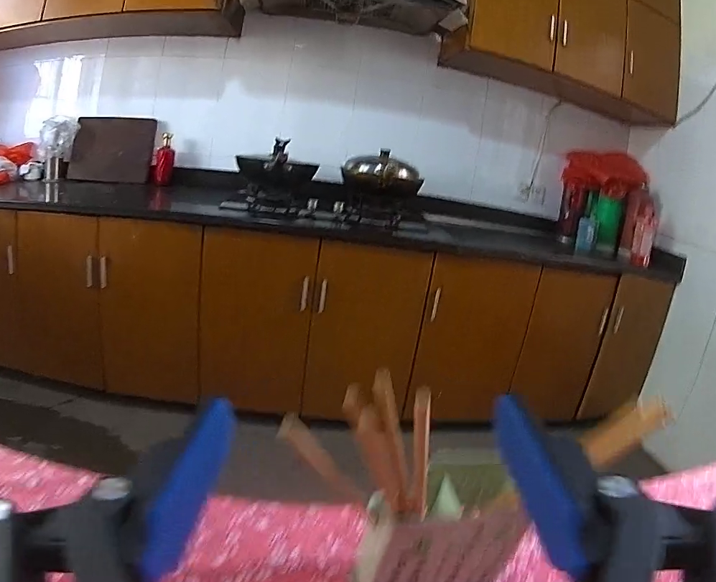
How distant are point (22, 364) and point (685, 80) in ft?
10.539

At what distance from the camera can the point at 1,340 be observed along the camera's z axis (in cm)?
136.5

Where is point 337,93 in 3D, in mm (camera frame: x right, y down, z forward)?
(-90, -865, 1796)

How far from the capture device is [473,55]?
1533 millimetres

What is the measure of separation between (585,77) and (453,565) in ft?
6.086

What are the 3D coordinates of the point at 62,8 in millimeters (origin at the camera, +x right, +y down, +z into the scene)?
(-1187, -1123, 1194)

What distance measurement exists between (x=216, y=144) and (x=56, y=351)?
3.619 feet

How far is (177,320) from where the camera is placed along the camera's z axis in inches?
55.91

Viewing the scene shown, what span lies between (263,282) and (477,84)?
1.340 metres

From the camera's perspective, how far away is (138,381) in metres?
1.476

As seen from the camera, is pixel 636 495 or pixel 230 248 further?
pixel 230 248

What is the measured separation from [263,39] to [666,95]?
1881 mm

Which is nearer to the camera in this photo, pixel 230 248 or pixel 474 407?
pixel 230 248

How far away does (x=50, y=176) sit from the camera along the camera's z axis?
162.7cm

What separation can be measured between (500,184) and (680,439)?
1456 mm

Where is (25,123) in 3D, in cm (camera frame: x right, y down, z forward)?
(-167.9, -83.6, 163.5)

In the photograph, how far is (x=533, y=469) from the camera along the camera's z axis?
95 millimetres

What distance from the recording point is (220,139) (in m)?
1.796

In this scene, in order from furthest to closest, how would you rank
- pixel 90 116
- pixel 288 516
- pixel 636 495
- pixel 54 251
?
pixel 90 116, pixel 54 251, pixel 288 516, pixel 636 495

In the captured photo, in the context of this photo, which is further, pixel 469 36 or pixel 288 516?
pixel 469 36

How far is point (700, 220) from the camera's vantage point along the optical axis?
1476mm

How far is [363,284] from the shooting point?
1455 mm

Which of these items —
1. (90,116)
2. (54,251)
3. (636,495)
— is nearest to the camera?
(636,495)
